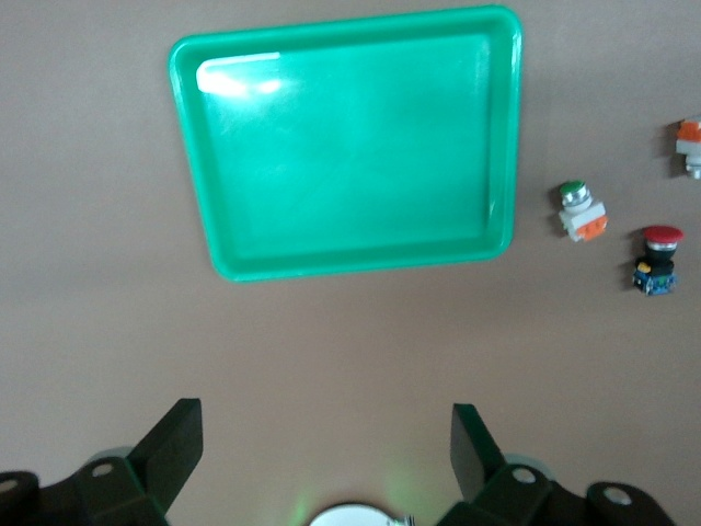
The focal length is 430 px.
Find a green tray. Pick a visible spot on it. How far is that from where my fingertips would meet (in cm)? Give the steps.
Where the fingertips would meet: pixel (327, 428), depth ≈ 16.4 cm
Green tray: pixel (351, 263), depth ≈ 48.7 cm
Ahead = object depth − fingertip depth = 48.7 − 16.4 = 32.3 cm
Right of the fingertips ≈ 0.7 cm
Down from the fingertips ≈ -6.7 cm
Total distance = √(ahead² + right² + down²) = √(32.3² + 0.7² + (-6.7)²) = 33.0 cm
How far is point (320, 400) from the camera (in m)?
0.59
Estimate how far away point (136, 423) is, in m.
0.59
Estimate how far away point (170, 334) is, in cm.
53.8
